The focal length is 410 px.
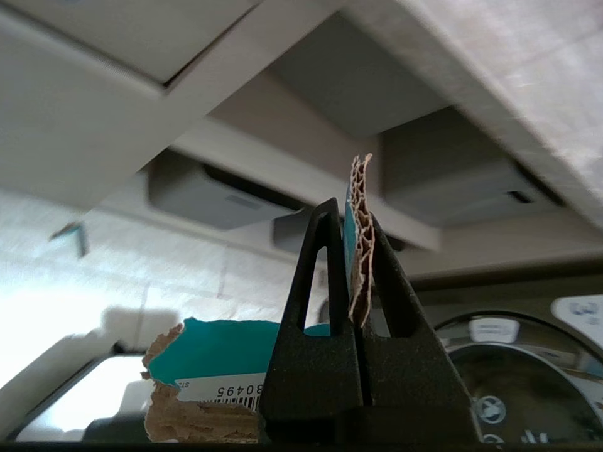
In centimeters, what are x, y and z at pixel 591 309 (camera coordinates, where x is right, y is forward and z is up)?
(54.5, 76.3, -15.8)

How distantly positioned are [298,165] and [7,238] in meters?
0.608

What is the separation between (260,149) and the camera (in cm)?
73.6

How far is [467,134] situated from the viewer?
757 mm

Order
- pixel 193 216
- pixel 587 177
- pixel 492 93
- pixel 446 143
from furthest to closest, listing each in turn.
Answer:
pixel 193 216 → pixel 446 143 → pixel 587 177 → pixel 492 93

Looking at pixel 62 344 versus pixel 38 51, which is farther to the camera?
pixel 62 344

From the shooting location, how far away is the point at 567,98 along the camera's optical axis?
52.2 cm

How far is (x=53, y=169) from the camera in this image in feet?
2.324

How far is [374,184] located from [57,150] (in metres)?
0.604

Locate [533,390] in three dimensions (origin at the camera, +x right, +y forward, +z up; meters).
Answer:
(0.459, 0.804, -0.326)

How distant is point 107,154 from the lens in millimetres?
638

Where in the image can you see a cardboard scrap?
(359, 245)

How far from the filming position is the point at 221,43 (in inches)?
15.31

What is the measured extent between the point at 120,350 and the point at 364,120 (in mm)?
734

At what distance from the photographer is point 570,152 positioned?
1.587 feet

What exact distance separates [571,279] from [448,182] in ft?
1.033

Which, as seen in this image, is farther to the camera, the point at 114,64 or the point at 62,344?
the point at 62,344

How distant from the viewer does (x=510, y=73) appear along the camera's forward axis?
403mm
